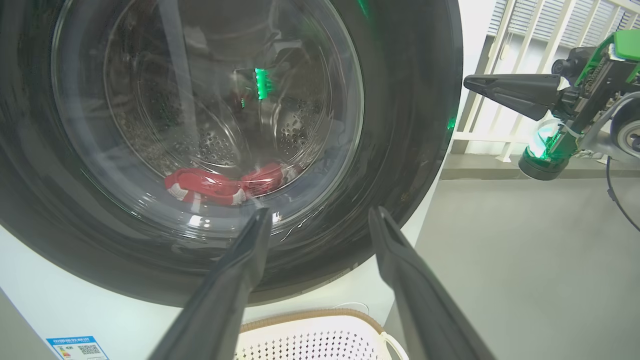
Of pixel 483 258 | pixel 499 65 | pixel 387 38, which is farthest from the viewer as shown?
pixel 499 65

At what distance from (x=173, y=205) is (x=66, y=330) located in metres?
0.248

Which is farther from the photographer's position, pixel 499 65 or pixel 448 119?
pixel 499 65

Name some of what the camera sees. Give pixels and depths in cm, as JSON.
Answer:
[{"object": "clothes", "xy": [220, 182], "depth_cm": 36.1}, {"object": "washing machine door", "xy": [409, 125], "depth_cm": 25.9}, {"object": "steel drum", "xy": [210, 145], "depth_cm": 34.2}]

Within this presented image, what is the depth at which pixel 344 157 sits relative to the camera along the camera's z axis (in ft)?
1.022

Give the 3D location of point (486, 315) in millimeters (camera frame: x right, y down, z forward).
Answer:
(409, 346, 575)

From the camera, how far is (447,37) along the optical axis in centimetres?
21.6

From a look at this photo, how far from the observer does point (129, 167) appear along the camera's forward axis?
0.294 meters

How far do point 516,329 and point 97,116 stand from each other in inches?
34.56

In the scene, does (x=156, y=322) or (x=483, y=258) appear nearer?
(x=156, y=322)

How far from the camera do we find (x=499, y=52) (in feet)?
4.161

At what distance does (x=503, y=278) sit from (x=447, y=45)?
763 mm

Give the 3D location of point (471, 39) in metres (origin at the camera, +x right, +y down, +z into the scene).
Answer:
(0.180, -0.160, 0.278)

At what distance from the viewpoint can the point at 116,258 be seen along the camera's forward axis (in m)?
0.256

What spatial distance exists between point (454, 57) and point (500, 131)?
158.3 cm

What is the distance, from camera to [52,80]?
0.671ft

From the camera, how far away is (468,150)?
1.570 m

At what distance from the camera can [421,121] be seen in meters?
0.257
